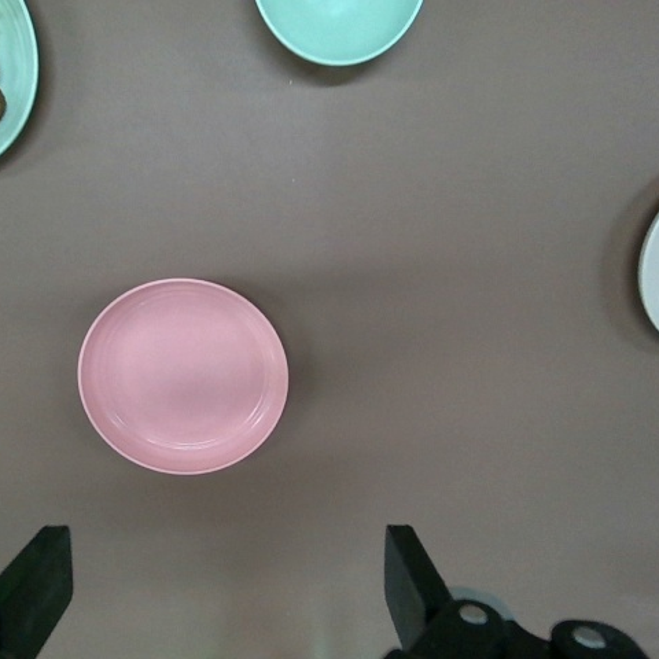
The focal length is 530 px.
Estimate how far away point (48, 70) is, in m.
0.448
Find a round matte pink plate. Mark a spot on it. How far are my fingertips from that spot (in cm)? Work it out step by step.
Where the fingertips would meet: pixel (230, 536), depth ≈ 16.4 cm
Round matte pink plate: pixel (183, 375), depth ≈ 53.0 cm
Forward = object depth - fingertip depth = 53.0 - 16.4 = 36.6 cm
Right of the fingertips ≈ -7.0 cm
Down from the fingertips ≈ -2.2 cm
Total distance = √(forward² + right² + down²) = √(36.6² + (-7.0)² + (-2.2)²) = 37.3 cm
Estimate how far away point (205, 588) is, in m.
0.604
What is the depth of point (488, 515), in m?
0.595
